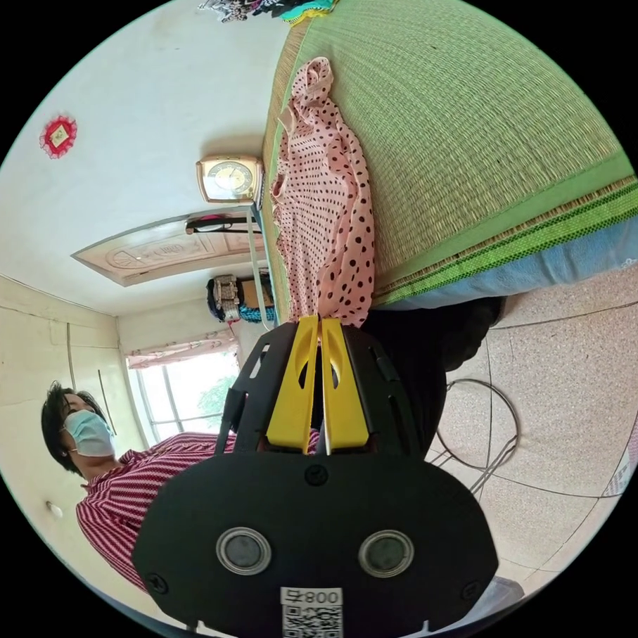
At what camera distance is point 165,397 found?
274.6 centimetres

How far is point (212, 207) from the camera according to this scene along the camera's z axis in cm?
120.3

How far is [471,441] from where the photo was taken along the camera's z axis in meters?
0.629

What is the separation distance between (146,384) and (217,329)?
1830 millimetres

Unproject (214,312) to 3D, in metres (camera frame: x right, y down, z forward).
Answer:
(-1.297, -0.086, 2.238)

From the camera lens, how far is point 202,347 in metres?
2.781

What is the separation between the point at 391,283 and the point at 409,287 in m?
0.025

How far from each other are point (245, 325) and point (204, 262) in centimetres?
130.5

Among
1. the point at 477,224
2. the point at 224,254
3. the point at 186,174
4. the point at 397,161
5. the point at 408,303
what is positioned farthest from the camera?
the point at 224,254

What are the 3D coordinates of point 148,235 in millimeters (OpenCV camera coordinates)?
(-1406, -702, 1190)

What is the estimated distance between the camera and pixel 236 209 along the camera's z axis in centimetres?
128.5

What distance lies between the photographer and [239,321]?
306.3 centimetres

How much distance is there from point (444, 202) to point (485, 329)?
0.373m

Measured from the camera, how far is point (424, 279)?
169mm

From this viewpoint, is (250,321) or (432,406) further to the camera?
(250,321)

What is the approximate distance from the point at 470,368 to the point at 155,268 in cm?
288.1

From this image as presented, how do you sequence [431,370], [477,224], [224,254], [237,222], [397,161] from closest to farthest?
[477,224] < [397,161] < [431,370] < [237,222] < [224,254]

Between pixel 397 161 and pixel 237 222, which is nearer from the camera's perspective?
pixel 397 161

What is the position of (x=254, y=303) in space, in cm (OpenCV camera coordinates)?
(-86.1, -21.2, 256.0)

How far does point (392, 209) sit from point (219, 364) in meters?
3.479

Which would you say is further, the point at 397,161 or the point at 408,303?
the point at 408,303

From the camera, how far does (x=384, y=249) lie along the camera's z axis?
20.9 centimetres

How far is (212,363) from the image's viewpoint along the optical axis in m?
3.016
